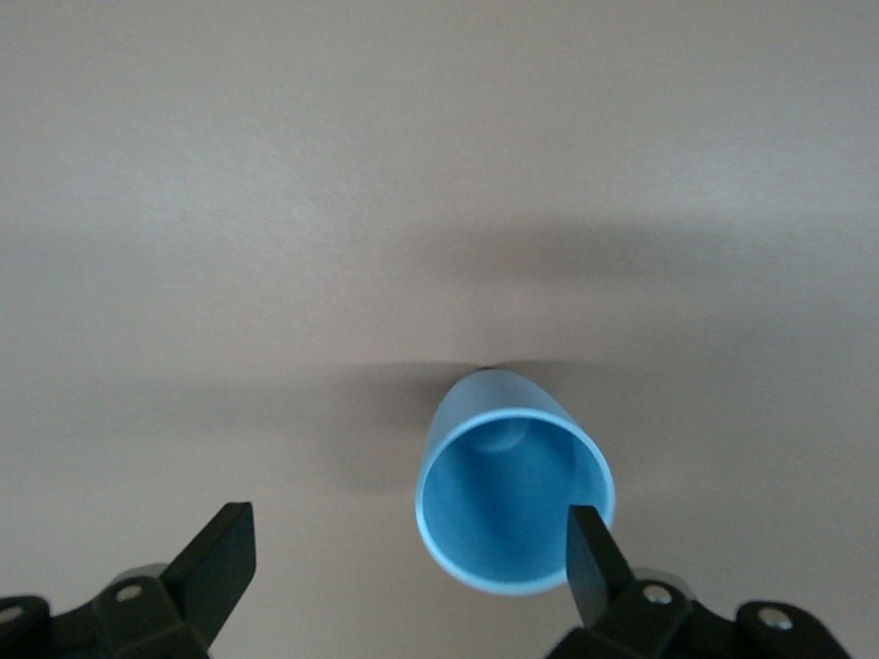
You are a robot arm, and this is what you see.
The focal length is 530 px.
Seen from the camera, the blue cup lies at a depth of 290 mm.
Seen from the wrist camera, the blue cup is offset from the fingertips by 46 mm to the right.
